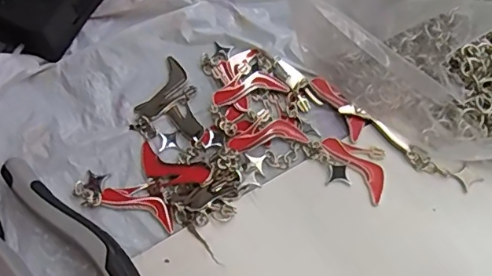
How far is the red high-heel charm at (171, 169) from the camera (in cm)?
28.7
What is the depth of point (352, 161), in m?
0.288
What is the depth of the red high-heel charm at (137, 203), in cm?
28.4
